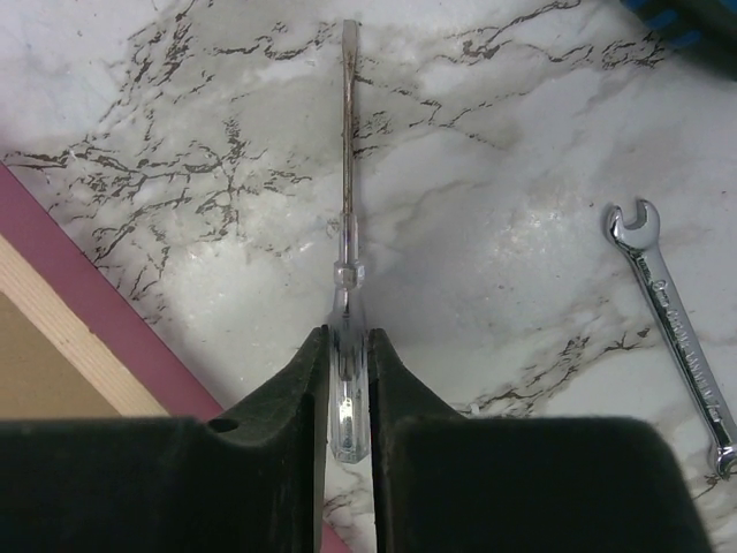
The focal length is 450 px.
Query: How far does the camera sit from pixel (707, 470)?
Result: ~15.9 centimetres.
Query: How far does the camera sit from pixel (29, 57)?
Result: ~13.2 centimetres.
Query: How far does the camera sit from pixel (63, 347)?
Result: ~14.1 centimetres.
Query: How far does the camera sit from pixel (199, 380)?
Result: ~16.5 centimetres.
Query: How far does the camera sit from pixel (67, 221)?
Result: ~14.9 centimetres.
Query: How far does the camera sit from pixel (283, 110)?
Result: ~13.1 centimetres.
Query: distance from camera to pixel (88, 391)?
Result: ~15.9 centimetres.
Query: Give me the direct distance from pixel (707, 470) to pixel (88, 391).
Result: ~22.3 centimetres.
